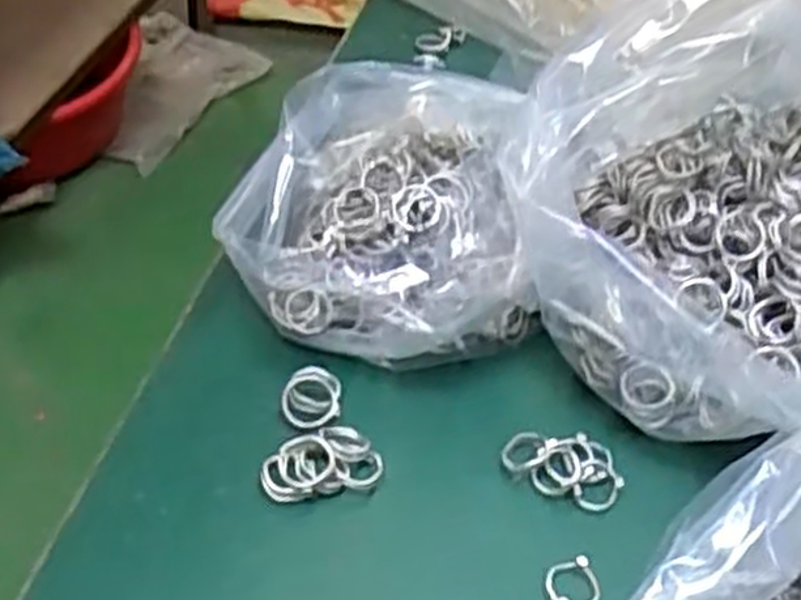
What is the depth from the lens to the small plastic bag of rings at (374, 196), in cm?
44.7
